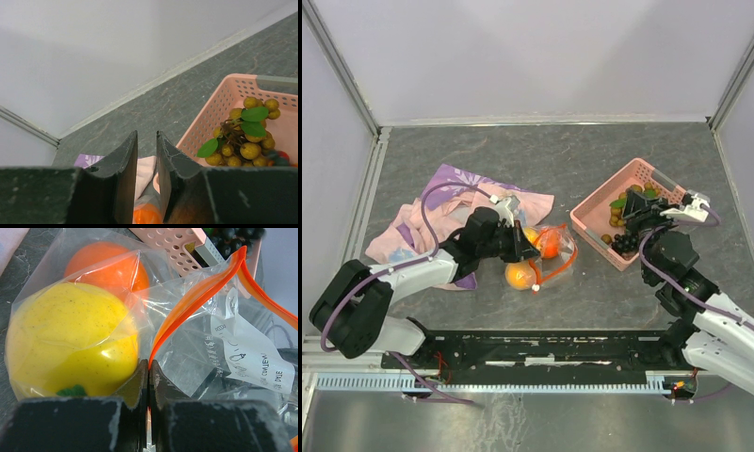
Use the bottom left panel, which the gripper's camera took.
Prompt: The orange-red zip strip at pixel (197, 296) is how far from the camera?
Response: 12.0 centimeters

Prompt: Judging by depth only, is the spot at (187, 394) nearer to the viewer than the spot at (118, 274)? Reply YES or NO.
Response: NO

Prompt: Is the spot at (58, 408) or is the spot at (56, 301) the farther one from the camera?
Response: the spot at (56, 301)

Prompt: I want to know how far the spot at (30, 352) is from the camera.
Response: 10.0 centimeters

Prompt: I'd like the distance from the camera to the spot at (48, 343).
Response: 10.0 centimeters

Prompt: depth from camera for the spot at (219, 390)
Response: 41.0 centimeters

